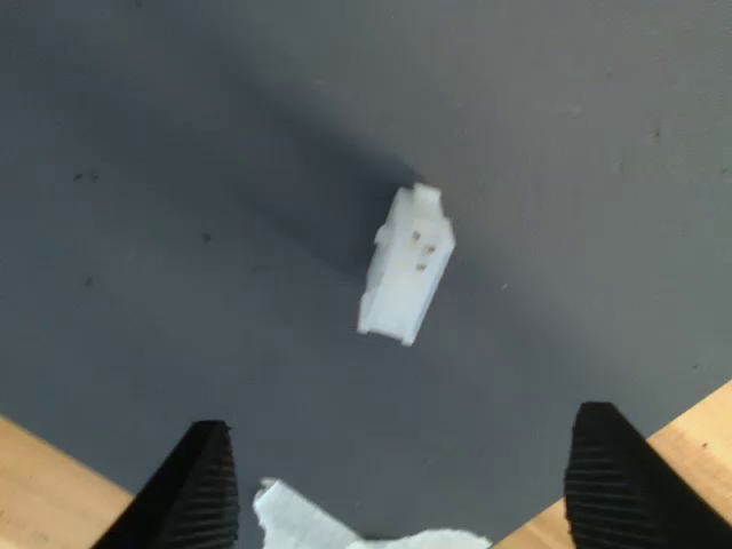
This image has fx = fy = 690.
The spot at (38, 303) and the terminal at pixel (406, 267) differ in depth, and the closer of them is the terminal at pixel (406, 267).
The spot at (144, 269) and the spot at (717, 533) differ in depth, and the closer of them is the spot at (717, 533).
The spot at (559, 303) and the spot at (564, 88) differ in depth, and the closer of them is the spot at (564, 88).
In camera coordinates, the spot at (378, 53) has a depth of 5.5 inches.
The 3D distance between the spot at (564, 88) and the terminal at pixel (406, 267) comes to 1.9 inches.
